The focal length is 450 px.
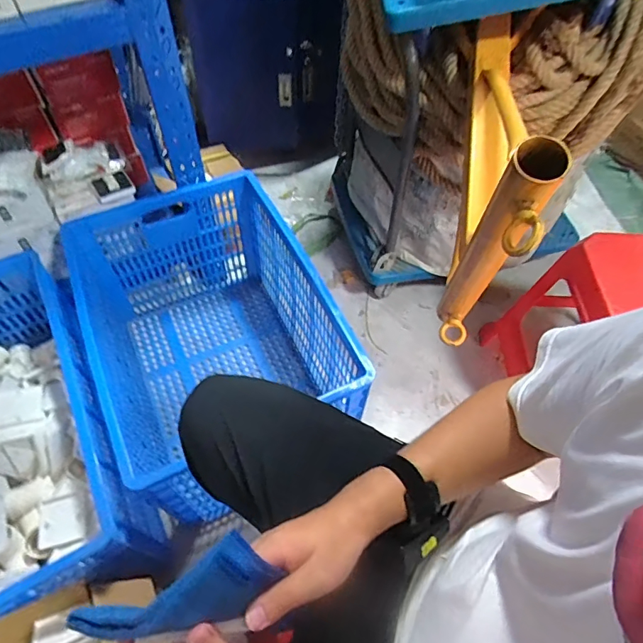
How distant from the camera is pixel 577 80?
2.559 ft

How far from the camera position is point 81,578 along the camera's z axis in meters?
0.764

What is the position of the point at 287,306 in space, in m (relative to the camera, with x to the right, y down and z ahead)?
(-0.095, -0.042, 1.258)

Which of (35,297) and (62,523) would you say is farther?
(35,297)

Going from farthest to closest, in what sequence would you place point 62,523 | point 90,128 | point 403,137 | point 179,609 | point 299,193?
point 299,193
point 90,128
point 403,137
point 62,523
point 179,609

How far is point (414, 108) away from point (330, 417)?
2.207ft

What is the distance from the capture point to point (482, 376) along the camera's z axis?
1.259m

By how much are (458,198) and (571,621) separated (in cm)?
95.0

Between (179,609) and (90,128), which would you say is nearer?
(179,609)

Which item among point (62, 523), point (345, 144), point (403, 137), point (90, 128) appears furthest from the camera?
point (345, 144)

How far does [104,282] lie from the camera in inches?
46.03

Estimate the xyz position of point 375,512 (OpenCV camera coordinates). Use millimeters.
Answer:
(46, 162, 387)

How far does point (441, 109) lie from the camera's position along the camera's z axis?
84.9cm

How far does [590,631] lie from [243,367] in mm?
1102

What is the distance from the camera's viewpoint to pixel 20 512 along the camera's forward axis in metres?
0.862

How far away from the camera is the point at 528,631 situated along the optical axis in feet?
1.016

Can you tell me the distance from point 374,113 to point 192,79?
0.774 metres

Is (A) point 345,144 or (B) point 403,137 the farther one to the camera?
(A) point 345,144

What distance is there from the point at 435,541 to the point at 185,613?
0.235 m

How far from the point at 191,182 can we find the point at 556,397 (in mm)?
998

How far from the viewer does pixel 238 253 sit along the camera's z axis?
4.417 ft

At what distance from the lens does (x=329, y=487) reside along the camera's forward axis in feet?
1.755

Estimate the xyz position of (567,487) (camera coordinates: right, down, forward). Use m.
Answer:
(0.164, 0.111, 0.303)
